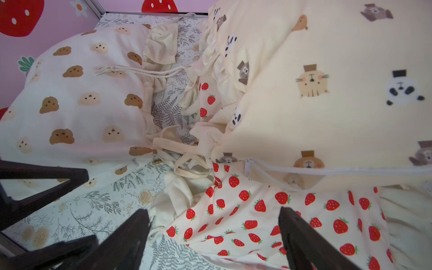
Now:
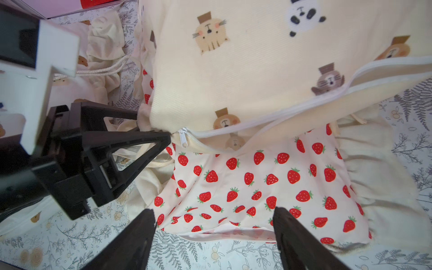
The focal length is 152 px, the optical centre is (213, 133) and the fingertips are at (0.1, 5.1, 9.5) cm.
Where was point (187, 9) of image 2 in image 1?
[296, 57]
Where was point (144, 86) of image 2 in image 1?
[201, 101]
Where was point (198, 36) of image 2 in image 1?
[300, 82]
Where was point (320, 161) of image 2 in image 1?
[365, 217]
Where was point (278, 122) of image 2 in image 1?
[352, 174]
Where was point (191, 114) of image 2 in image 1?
[276, 148]
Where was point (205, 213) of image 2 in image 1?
[239, 239]
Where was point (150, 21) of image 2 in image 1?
[246, 53]
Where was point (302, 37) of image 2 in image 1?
[399, 108]
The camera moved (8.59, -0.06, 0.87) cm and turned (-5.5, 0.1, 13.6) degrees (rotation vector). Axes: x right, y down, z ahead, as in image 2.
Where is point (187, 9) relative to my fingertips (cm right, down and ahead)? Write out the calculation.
Same point in image 1: (296, 57)
Lens distortion: small
Corrected for the turn = (296, 57) rotated by (5.5, -0.1, -13.6) degrees = (278, 19)
Disparity in x = 278 - 187 = 91 px
Pixels from centre = 278 - 213 = 65 px
Depth = (focal length · move right - pixels from centre · move ahead) / disparity = (152 · 8.59 - 65 · 0.87) / 91 = (1305.68 - 56.55) / 91 = 1249.13 / 91 = 13.7 cm
Right of the camera ≈ -2.3 cm
Down from the camera ≈ -10.5 cm
From the fingertips = (right, down, depth) - fingertips = (-2.3, -10.5, 13.7) - (0.1, 5.1, 9.5) = (-2.4, -15.6, 4.2) cm
Would closing now pinch that exact spot? no
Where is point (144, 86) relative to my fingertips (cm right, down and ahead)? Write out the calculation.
Same point in image 1: (201, 101)
Lens distortion: small
Corrected for the turn = (201, 101) rotated by (5.5, -0.1, -13.6) degrees = (191, 89)
Disparity in x = 191 - 144 = 47 px
Pixels from centre = 191 - 213 = -22 px
Depth = (focal length · move right - pixels from centre · move ahead) / disparity = (152 · 8.59 - (-22) · 0.87) / 47 = (1305.68 - (-19.14)) / 47 = 1324.82 / 47 = 28.2 cm
Right of the camera ≈ -12.9 cm
Down from the camera ≈ -8.1 cm
From the fingertips = (right, down, depth) - fingertips = (-12.9, -8.1, 28.2) - (0.1, 5.1, 9.5) = (-13.0, -13.2, 18.7) cm
Would closing now pinch that exact spot? no
